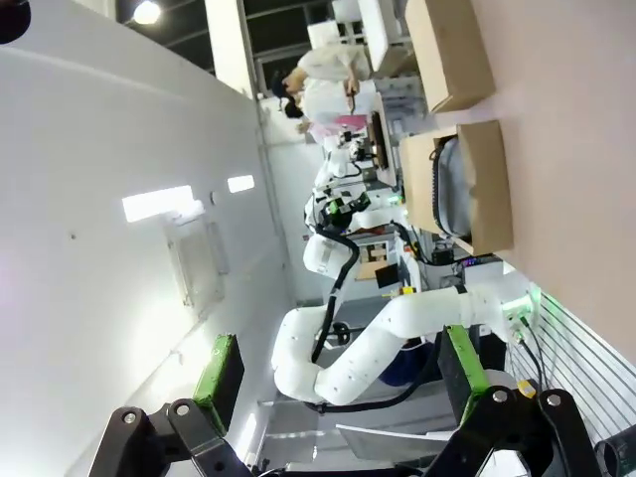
the point at 273,114 camera distance:
19.4 ft
the point at 460,74 z distance from camera:
1.8 ft
the point at 252,424 depth estimate:
11.2 ft
lens-to-point at 412,412 distance:
12.1 ft
proximity winner the point at 462,238 vs the point at 294,227:
the point at 462,238
